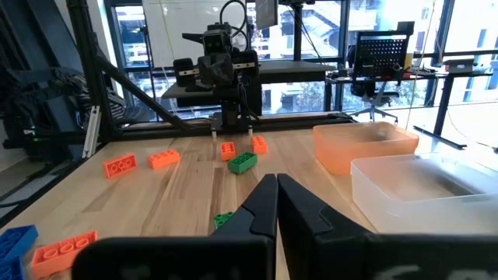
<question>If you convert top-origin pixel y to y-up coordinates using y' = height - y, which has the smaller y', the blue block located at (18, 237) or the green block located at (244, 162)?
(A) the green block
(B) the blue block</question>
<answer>(B)</answer>
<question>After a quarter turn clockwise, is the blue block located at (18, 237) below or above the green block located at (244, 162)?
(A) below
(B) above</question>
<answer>(B)</answer>
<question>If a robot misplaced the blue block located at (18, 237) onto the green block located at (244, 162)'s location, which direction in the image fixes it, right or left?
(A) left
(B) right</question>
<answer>(A)</answer>
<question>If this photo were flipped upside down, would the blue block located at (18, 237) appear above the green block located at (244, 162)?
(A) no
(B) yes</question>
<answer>(B)</answer>
